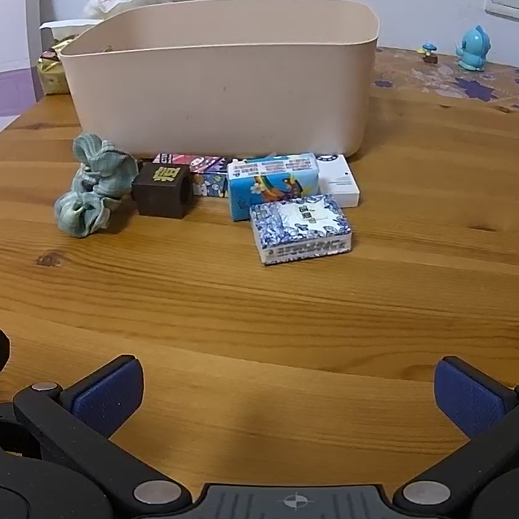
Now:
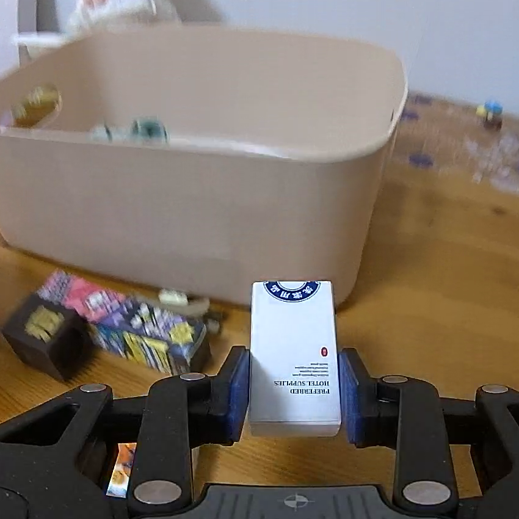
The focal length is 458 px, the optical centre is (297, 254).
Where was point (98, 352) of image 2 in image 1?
[199, 198]
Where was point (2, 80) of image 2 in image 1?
[82, 38]
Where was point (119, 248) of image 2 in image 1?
[210, 127]
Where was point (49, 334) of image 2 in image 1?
[173, 178]
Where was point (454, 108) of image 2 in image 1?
[400, 52]
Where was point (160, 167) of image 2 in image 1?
[254, 59]
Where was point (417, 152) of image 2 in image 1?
[379, 80]
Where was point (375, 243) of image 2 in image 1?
[367, 126]
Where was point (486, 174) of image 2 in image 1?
[431, 88]
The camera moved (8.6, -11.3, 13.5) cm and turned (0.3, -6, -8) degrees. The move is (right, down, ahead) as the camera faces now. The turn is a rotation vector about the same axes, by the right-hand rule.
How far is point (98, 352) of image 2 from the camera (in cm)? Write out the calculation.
Match in image 1: (199, 198)
Lens distortion: too large to triangulate
Depth by eye ≈ 25.3 cm
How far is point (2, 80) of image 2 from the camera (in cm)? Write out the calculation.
Match in image 1: (82, 38)
Lens distortion: too large to triangulate
Depth by eye ≈ 28.9 cm
